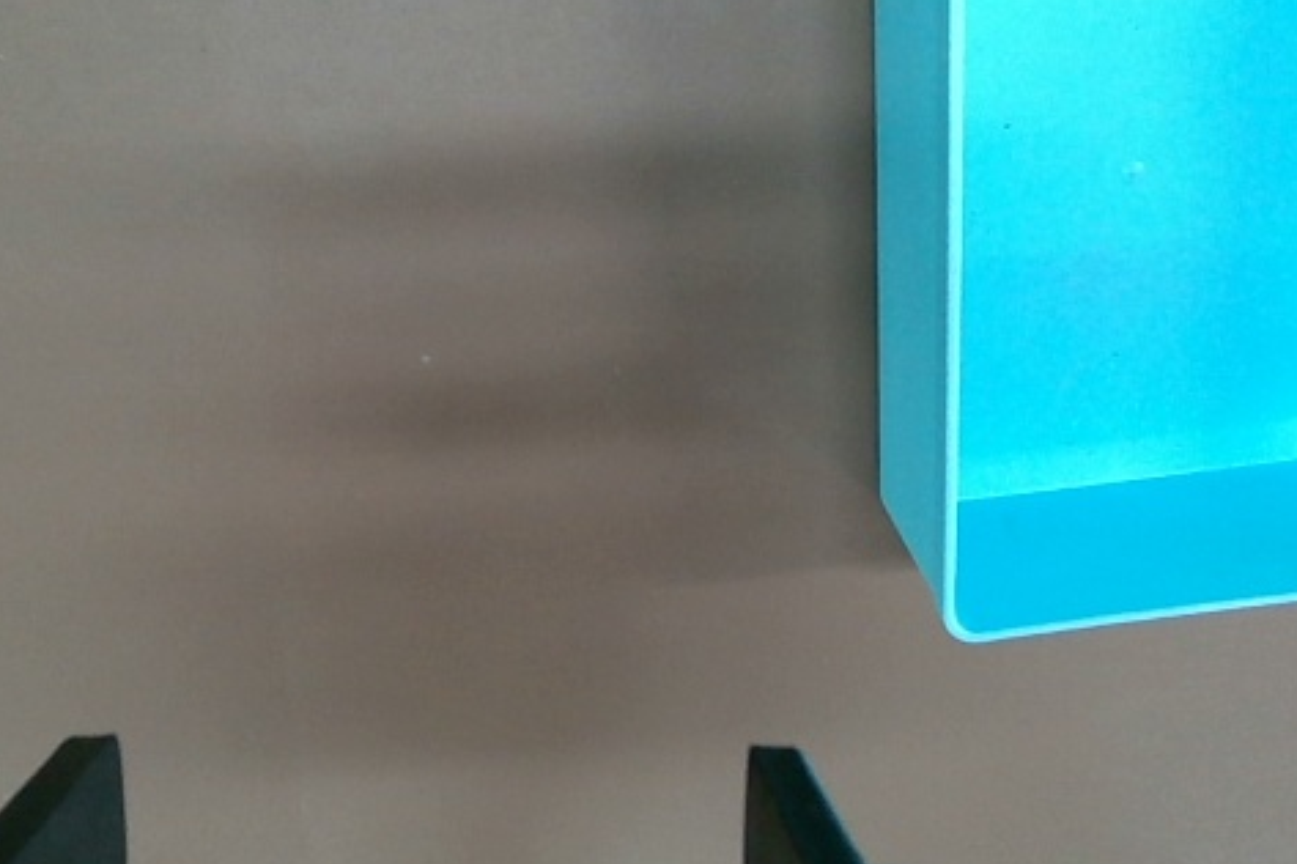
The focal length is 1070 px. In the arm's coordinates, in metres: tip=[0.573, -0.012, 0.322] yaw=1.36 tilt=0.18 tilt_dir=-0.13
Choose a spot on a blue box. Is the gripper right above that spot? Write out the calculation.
Blue box: pixel (914, 187)
Where the gripper would land: (469, 305)
Error right in the image ≈ 0.173 m
Error up in the image ≈ 0.055 m
Image right, in the arm's axes = (cos(yaw), sin(yaw)) = (cos(1.36), sin(1.36)) = (0.209, 0.978)
Image up, in the arm's axes = (-sin(yaw), cos(yaw)) = (-0.978, 0.209)
Move = error right · image right + error up · image up = 0.173 · (0.209, 0.978) + 0.055 · (-0.978, 0.209) = (-0.018, 0.181) m
Goal = tip + move = (0.573, -0.012) + (-0.018, 0.181) = (0.555, 0.169) m
Length of the move = √((-0.018)² + 0.181²) = 0.182 m
Lined up (within 0.02 m)? 0.182 ≥ 0.02, so no
